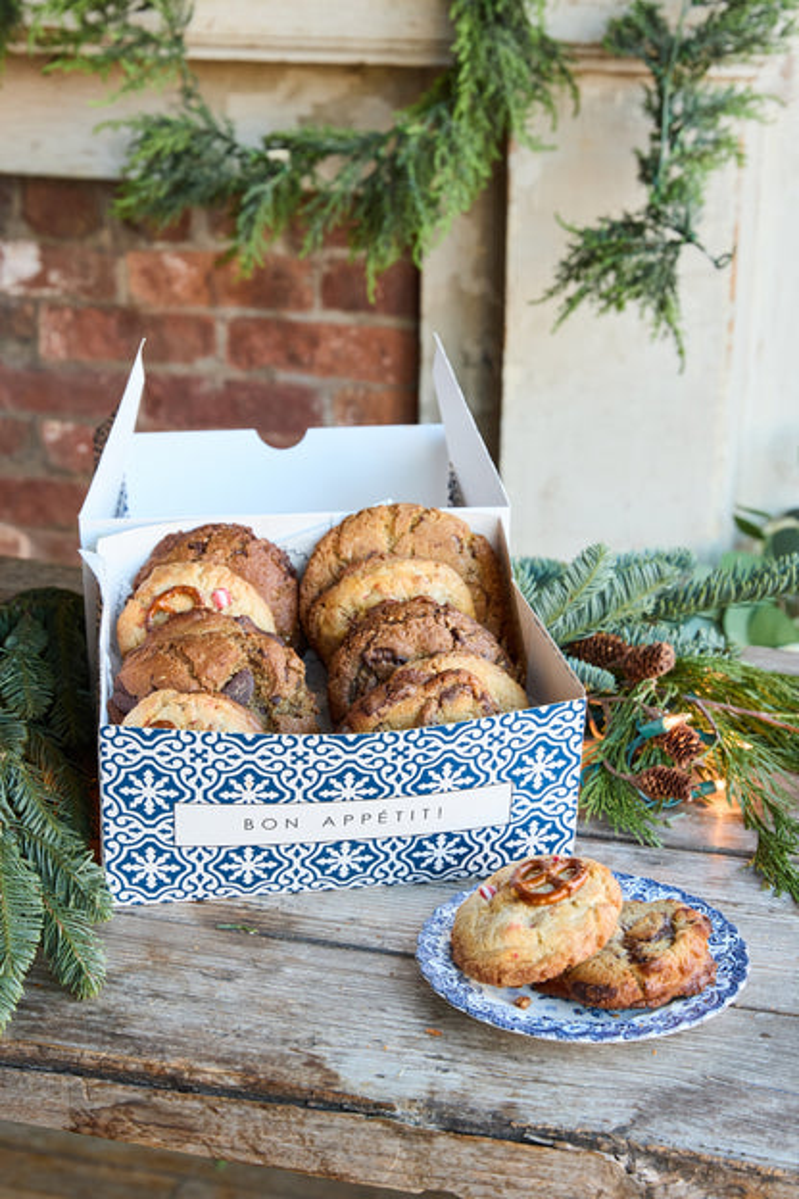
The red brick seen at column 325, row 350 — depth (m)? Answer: Roughly 1.909m.
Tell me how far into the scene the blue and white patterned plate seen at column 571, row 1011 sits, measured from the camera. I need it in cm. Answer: It's about 92.5cm away.
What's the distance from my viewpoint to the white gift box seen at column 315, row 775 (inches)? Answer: 38.4in.
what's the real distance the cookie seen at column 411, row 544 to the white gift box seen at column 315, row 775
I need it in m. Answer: Looks like 0.224m.
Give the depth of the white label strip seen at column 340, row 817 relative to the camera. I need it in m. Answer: The white label strip seen at column 340, row 817 sits about 0.991m away.
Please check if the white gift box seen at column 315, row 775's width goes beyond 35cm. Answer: nope
